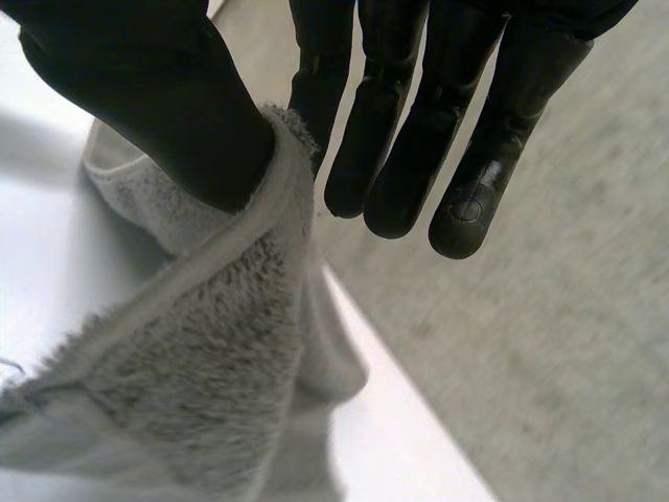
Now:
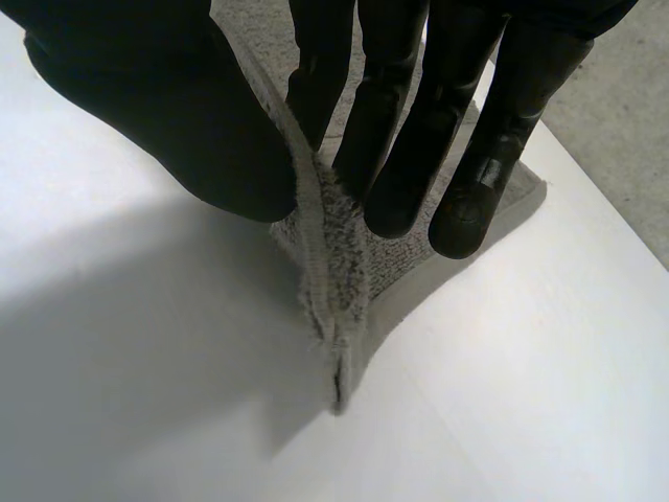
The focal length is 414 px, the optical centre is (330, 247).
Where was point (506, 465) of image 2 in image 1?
out of view
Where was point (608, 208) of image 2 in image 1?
[459, 458]
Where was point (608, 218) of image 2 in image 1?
[458, 470]
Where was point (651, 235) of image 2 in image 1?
[497, 486]
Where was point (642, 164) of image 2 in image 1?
[481, 418]
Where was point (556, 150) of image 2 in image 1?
[412, 399]
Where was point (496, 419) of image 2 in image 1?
out of view
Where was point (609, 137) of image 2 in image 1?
[454, 391]
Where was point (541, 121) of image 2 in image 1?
[400, 369]
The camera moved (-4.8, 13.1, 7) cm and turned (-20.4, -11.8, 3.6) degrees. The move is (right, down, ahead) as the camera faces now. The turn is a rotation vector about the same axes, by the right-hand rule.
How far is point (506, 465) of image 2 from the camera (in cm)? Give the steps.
In image 1: out of view, so can't triangulate
Estimated depth ≈ 30.1 cm
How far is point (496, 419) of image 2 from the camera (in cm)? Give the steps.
In image 1: out of view, so can't triangulate
Estimated depth ≈ 31.5 cm
